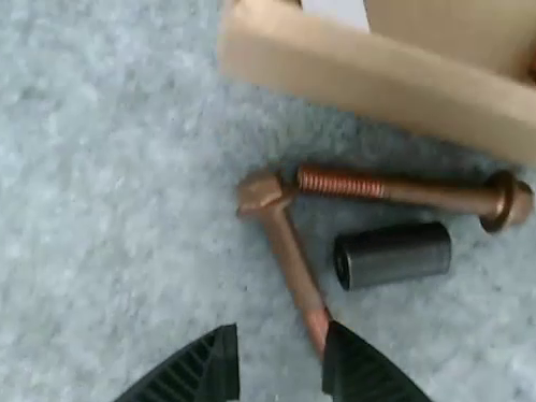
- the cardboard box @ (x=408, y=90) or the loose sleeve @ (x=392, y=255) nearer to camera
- The cardboard box
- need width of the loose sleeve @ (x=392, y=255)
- 2 centimeters
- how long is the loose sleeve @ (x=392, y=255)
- 4 centimeters
